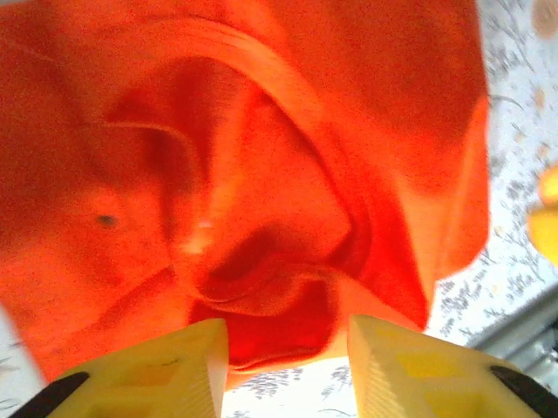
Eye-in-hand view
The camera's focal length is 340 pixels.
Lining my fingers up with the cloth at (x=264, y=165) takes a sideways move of 0.4 in left.
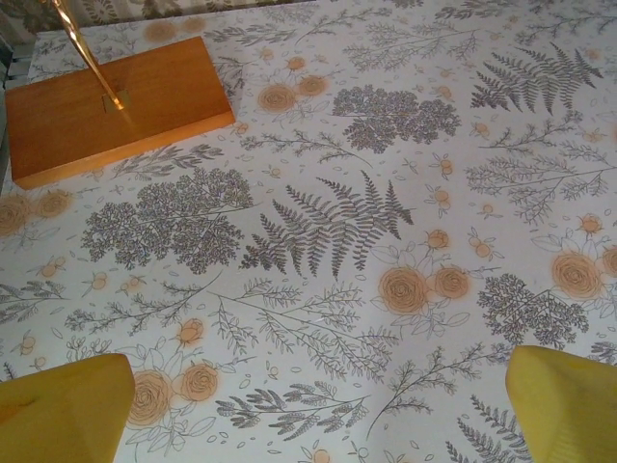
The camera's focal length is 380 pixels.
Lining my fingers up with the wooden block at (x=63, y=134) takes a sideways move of 9.6 in left.
